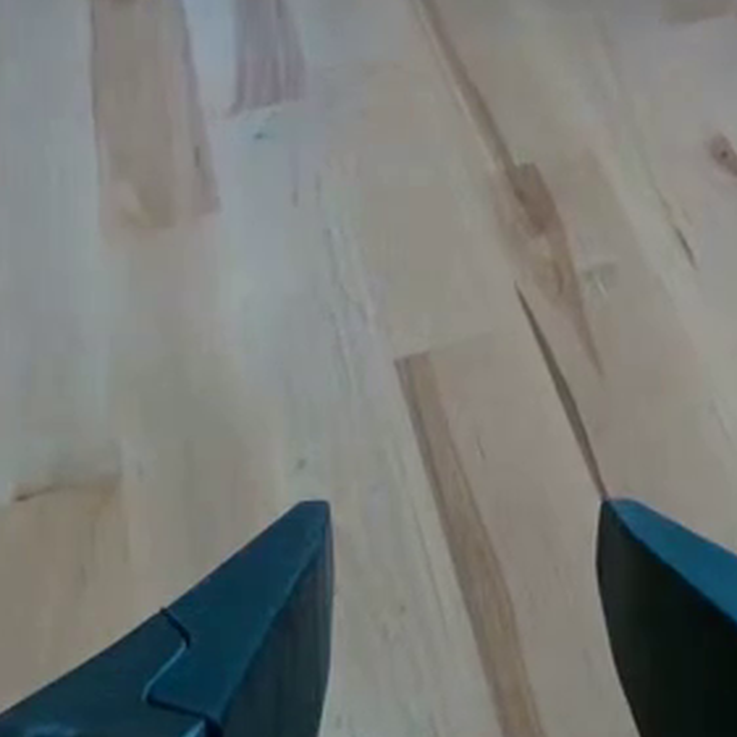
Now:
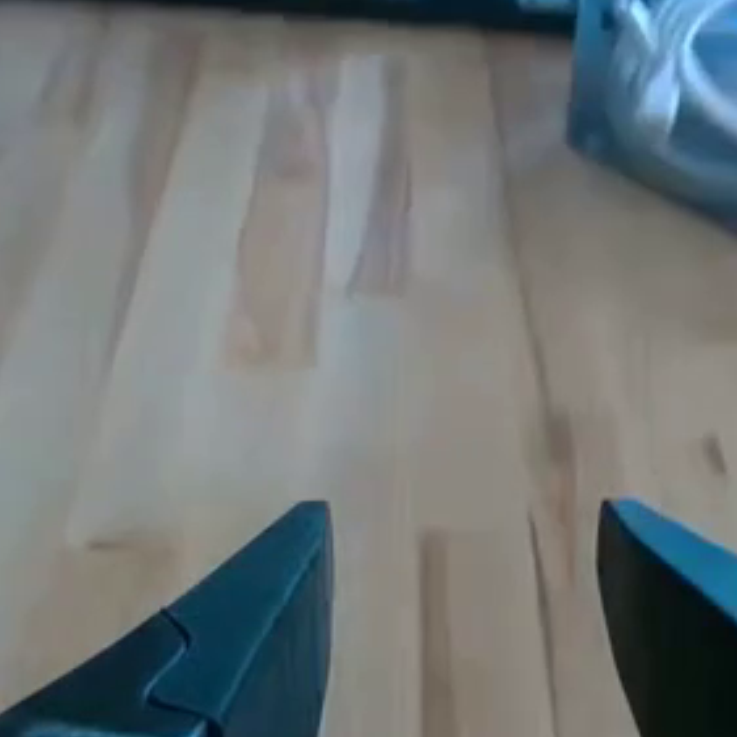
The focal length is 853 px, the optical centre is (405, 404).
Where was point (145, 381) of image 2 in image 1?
[26, 290]
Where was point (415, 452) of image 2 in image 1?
[365, 269]
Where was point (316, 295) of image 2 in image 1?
[198, 124]
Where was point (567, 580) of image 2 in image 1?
[588, 362]
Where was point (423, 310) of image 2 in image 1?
[329, 100]
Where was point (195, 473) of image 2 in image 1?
[113, 377]
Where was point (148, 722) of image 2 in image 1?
on the gripper
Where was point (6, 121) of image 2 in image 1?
out of view
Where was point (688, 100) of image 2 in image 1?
out of view
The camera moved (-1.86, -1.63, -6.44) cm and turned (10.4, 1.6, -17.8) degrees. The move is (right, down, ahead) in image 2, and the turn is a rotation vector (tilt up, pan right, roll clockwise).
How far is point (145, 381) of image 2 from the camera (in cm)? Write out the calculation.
In image 1: (26, 290)
Lens distortion: small
With the camera's turn undone = (26, 290) rotated by (-10.4, -1.6, 17.8) degrees = (34, 330)
Disparity in x = 34 - 145 = -111 px
Pixels from centre = 34 - 405 = -371 px
Depth = (focal length × move right - pixels from centre × move ahead) / disparity = (853 × (-1.86) - (-371) × (-6.44)) / (-111) = (-1586.58 - 2389.24) / (-111) = -3975.82 / (-111) = 35.8 cm
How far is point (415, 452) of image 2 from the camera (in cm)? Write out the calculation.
In image 1: (365, 269)
Lens distortion: small
With the camera's turn undone = (365, 269) rotated by (-10.4, -1.6, 17.8) degrees = (361, 413)
Disparity in x = 361 - 415 = -54 px
Pixels from centre = 361 - 405 = -44 px
Depth = (focal length × move right - pixels from centre × move ahead) / disparity = (853 × (-1.86) - (-44) × (-6.44)) / (-54) = (-1586.58 - 283.36) / (-54) = -1869.94 / (-54) = 34.6 cm
